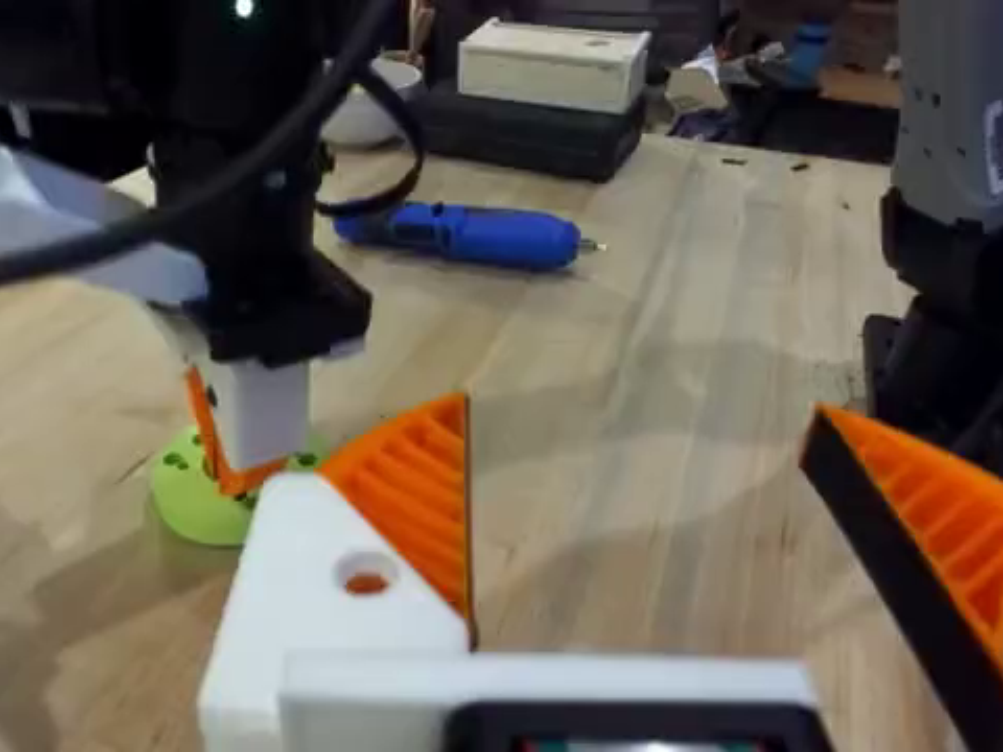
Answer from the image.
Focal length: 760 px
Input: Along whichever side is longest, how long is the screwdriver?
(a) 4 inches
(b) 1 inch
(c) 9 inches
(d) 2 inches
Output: (c)
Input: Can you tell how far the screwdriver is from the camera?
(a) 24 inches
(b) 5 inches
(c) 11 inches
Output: (a)
